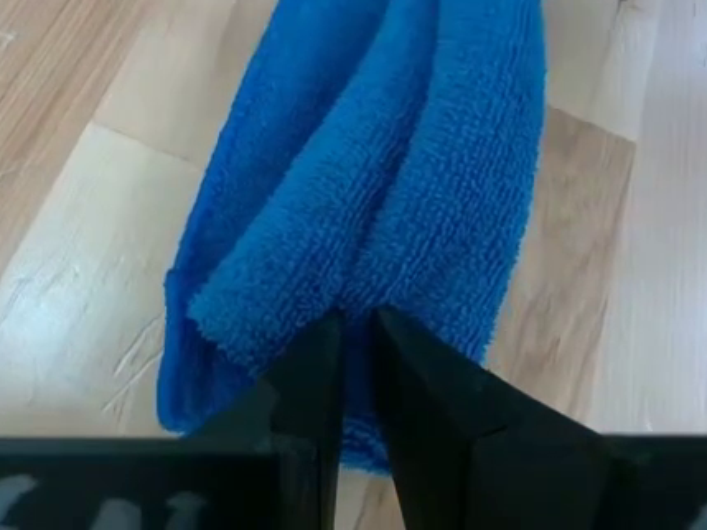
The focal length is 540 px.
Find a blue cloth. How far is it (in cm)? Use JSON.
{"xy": [360, 211], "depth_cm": 10.4}
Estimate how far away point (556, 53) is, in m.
0.151
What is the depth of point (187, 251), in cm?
11.1
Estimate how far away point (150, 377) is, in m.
0.111
